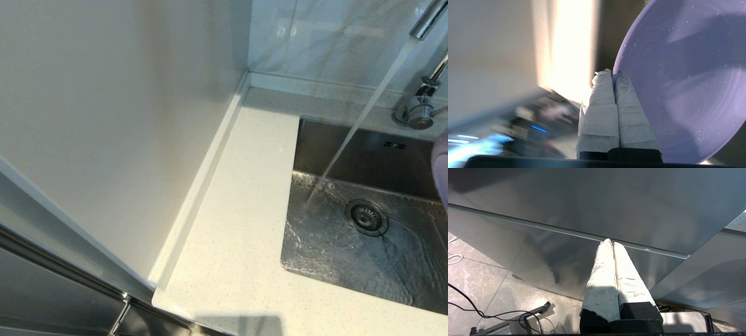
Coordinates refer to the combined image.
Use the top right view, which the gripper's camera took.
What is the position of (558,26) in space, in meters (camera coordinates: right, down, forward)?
(-0.109, -0.161, 0.423)

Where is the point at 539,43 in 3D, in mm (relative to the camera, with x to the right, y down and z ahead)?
(-178, -126, 463)

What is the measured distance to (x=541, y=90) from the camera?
54.1cm

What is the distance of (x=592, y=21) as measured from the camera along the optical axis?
351 mm

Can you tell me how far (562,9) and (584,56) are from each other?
0.436 feet

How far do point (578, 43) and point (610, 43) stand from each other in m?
0.09

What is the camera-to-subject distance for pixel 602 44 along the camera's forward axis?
0.41 metres

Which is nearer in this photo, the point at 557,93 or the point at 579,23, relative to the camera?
the point at 579,23

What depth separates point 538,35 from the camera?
45.8 cm

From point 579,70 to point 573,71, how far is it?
0.084 feet

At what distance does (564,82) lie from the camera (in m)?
0.49

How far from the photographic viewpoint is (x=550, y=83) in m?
0.53

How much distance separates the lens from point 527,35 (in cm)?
46.7

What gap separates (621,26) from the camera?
42.7cm

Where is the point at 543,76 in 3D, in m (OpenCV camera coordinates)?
(-0.182, -0.026, 0.509)

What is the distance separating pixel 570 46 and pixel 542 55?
113 millimetres

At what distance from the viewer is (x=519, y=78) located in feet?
1.62

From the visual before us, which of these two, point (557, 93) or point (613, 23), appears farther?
point (557, 93)

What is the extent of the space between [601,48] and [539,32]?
20.4 centimetres

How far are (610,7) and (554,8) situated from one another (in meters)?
0.16
